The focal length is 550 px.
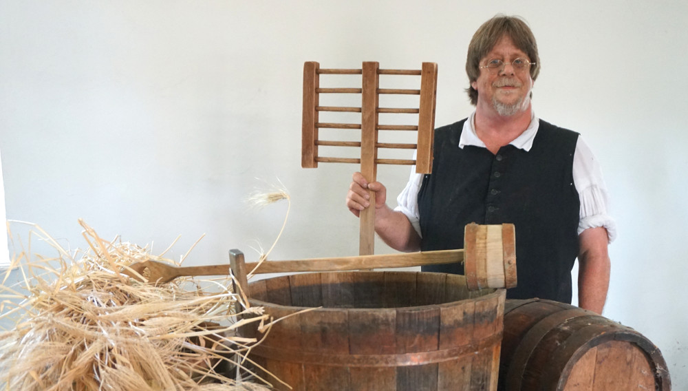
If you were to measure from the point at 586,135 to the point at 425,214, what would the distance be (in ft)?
3.72

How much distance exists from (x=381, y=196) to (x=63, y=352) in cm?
107

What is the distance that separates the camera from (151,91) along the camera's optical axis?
259 centimetres

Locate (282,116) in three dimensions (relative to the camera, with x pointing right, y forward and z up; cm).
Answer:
(-29, 263, 37)

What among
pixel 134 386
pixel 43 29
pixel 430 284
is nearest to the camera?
pixel 134 386

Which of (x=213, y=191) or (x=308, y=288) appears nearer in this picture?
(x=308, y=288)

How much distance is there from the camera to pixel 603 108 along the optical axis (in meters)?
2.71

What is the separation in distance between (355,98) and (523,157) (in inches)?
37.3

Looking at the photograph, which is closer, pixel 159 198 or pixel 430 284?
pixel 430 284

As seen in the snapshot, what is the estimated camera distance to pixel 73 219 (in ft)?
8.59

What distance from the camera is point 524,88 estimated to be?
76.5 inches

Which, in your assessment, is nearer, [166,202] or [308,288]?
[308,288]

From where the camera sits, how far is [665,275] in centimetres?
281

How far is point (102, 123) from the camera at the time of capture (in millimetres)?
2604

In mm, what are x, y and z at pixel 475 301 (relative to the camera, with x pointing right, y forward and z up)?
(236, 990, -189)

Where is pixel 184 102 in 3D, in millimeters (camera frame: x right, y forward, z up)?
(-749, 2602, 438)

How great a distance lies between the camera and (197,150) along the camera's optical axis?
8.63 feet

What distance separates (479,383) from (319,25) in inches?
77.4

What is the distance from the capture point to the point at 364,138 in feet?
5.57

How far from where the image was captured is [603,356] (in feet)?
3.88

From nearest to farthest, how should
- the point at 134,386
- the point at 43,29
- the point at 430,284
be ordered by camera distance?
the point at 134,386 → the point at 430,284 → the point at 43,29

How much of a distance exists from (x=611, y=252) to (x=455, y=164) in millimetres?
1209

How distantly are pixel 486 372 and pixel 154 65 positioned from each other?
2137 mm
